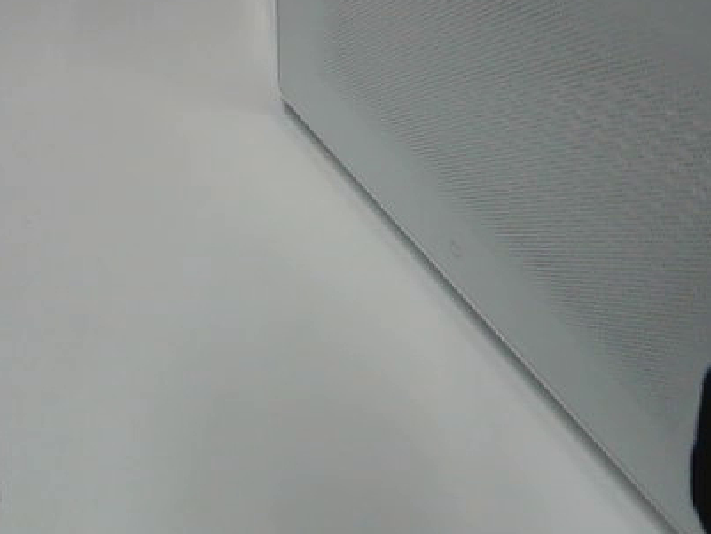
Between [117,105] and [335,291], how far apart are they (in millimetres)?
196

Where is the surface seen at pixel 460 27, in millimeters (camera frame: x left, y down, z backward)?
(-43, -97, -350)

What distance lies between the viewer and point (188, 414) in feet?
1.332

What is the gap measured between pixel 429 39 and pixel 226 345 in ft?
0.576

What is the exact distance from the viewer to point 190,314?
1.443 feet

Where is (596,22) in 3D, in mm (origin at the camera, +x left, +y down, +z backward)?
(-80, -81, -286)

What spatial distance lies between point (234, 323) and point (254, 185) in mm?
95

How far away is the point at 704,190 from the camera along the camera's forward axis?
0.913ft

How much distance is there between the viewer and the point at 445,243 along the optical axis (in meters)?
0.442

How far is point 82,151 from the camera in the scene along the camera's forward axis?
51.0cm

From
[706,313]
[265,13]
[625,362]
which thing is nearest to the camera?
[706,313]

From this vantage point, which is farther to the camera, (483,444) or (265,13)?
(265,13)

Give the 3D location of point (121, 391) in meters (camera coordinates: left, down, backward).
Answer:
(0.109, 0.057, -0.412)

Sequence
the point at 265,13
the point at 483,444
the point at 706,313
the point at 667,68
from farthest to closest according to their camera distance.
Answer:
the point at 265,13, the point at 483,444, the point at 706,313, the point at 667,68

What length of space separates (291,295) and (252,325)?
0.026m

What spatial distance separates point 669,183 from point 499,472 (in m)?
0.162

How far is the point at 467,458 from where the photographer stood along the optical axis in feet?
1.301

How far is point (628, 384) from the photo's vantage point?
0.359 m

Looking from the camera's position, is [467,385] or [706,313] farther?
[467,385]

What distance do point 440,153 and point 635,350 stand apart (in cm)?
12.4

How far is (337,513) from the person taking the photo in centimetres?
37.9

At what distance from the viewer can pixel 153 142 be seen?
51.5 cm

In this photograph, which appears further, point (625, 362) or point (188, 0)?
point (188, 0)
